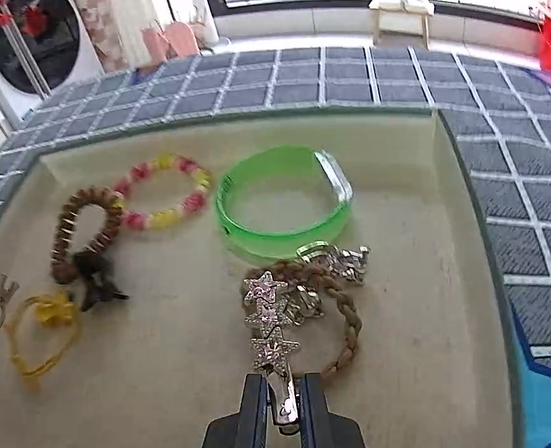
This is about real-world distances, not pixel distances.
* **est. distance point (127,271) to point (96,224):** 5.4 centimeters.
* **est. distance point (428,91) to point (224,156):** 17.5 centimeters.
* **est. distance point (270,99) to point (432,13):** 156.2 centimeters.
